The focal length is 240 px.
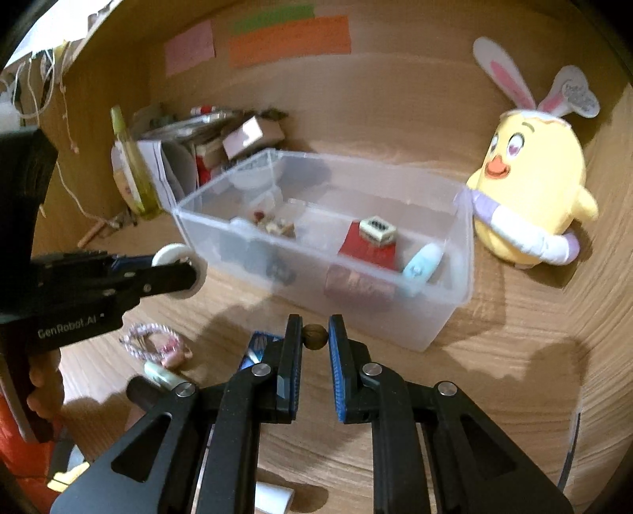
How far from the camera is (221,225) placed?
0.598 feet

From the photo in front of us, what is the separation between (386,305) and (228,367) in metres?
0.128

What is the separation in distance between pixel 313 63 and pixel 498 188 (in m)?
0.295

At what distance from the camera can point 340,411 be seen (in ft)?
0.212

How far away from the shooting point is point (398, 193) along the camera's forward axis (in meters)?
0.255

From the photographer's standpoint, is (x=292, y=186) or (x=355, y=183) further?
(x=292, y=186)

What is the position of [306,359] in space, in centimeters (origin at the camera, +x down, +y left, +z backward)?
(7.3, 0.4, -17.5)

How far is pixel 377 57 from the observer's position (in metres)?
0.234

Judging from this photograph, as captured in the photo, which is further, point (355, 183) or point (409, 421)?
point (355, 183)

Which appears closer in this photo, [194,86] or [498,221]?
[498,221]

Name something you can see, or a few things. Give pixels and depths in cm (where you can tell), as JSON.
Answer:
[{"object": "cream die-like block", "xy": [378, 229], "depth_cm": 24.2}, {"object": "small brown nut-like ball", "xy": [315, 337], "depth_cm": 11.1}, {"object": "bin", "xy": [444, 315], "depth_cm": 12.9}, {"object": "pink braided cord", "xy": [154, 344]}, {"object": "red card", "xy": [370, 249], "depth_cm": 24.0}, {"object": "light blue tube", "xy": [421, 267], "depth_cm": 21.2}]

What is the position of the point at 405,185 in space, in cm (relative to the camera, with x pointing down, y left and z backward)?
(-8.5, -10.2, -24.4)

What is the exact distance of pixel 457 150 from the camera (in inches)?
10.89

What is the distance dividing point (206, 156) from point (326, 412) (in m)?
0.368

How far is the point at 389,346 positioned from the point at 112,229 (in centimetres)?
51.4

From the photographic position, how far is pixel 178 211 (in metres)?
0.208

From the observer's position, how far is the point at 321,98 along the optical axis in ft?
1.003

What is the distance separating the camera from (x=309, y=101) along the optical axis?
1.034ft
